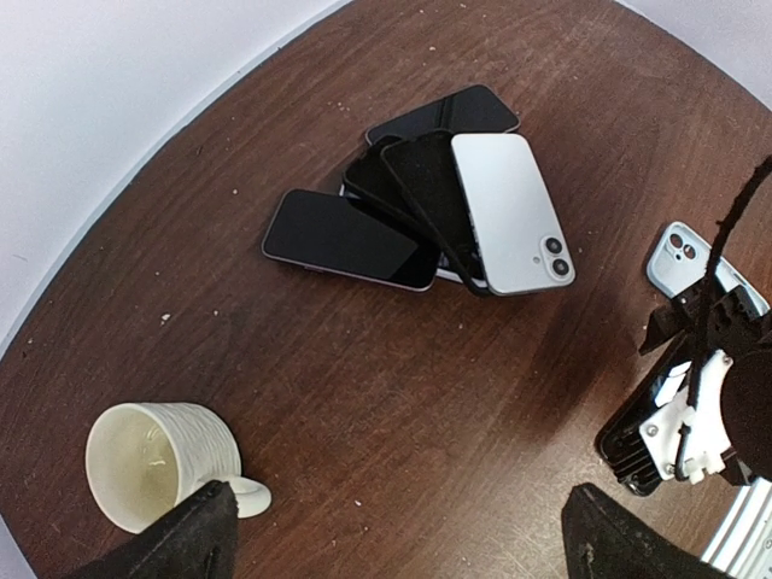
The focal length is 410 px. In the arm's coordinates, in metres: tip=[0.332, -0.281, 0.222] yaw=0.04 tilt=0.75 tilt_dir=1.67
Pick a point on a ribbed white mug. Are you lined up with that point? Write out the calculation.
Ribbed white mug: at (151, 452)
Where the gripper would land, going straight down: (416, 461)
Error right in the image ≈ -0.226 m
Error up in the image ≈ -0.010 m (measured in the arm's xy plane; from this camera angle, the point appears above the landing spot)
Image right, in the arm's axes = (cos(yaw), sin(yaw)) = (cos(0.04), sin(0.04)) = (0.999, 0.040)
Image up, in the arm's axes = (-sin(yaw), cos(yaw)) = (-0.040, 0.999)
Move = error right · image right + error up · image up = -0.226 · (0.999, 0.040) + (-0.010) · (-0.040, 0.999) = (-0.225, -0.019) m
Target = tip + move = (0.332, -0.281) + (-0.225, -0.019) = (0.107, -0.300) m
Distance to move = √((-0.225)² + (-0.019)²) = 0.226 m
Lined up (within 0.02 m)? 0.226 ≥ 0.02, so no
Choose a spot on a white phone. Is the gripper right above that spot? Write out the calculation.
White phone: at (521, 241)
Where the gripper would land, going straight down: (416, 461)
Error right in the image ≈ 0.081 m
Error up in the image ≈ 0.156 m
Image right, in the arm's axes = (cos(yaw), sin(yaw)) = (cos(0.04), sin(0.04)) = (0.999, 0.040)
Image up, in the arm's axes = (-sin(yaw), cos(yaw)) = (-0.040, 0.999)
Move = error right · image right + error up · image up = 0.081 · (0.999, 0.040) + 0.156 · (-0.040, 0.999) = (0.075, 0.159) m
Target = tip + move = (0.332, -0.281) + (0.075, 0.159) = (0.407, -0.122) m
Distance to move = √(0.075² + 0.159²) = 0.176 m
Lined up (within 0.02 m)? 0.176 ≥ 0.02, so no
